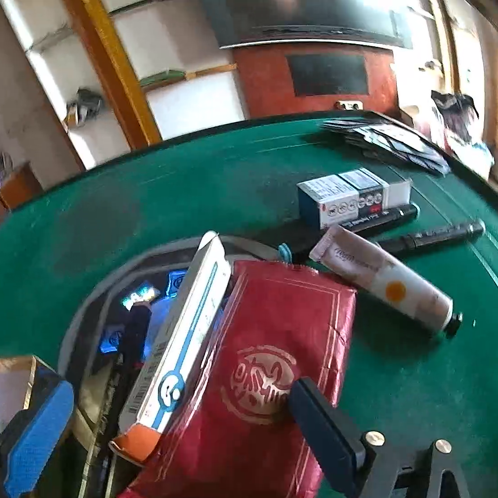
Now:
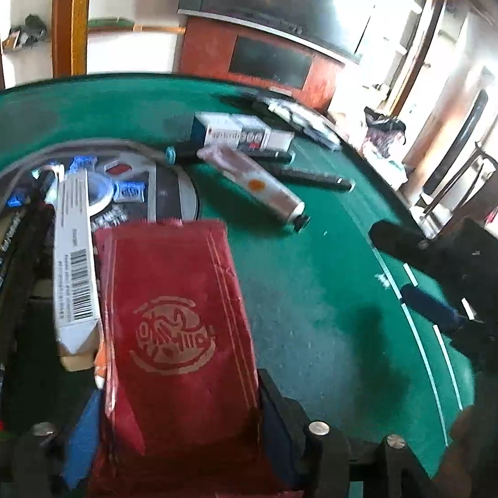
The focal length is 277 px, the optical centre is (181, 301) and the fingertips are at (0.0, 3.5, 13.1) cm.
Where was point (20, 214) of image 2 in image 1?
[117, 367]
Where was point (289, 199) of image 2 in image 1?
[438, 300]
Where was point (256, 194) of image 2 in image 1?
[398, 305]
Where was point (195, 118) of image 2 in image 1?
[300, 189]
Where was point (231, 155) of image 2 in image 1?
[355, 248]
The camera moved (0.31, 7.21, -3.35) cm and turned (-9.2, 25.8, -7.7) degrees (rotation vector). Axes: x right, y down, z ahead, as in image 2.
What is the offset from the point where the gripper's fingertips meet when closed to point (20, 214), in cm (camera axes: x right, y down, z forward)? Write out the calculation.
Same point in image 1: (117, 367)
Lens distortion: too large to triangulate
Estimated depth ≈ 15.6 cm
Right of the camera ≈ -10.8 cm
Down from the camera ≈ -5.8 cm
From the fingertips = (right, down, depth) − fingertips = (-10.8, -5.8, 15.6) − (0.0, 3.5, 13.1) = (-10.8, -9.3, 2.5) cm
If I closed now, would that point be between the fingertips? no
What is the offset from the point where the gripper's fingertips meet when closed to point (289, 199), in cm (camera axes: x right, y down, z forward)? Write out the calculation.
Same point in image 1: (438, 300)
Lens distortion: too large to triangulate
Estimated depth ≈ 19.4 cm
Right of the camera ≈ 8.4 cm
Down from the camera ≈ -8.0 cm
From the fingertips = (right, down, depth) − fingertips = (8.4, -8.0, 19.4) − (0.0, 3.5, 13.1) = (8.4, -11.5, 6.3) cm
If I closed now, would that point be between the fingertips? no
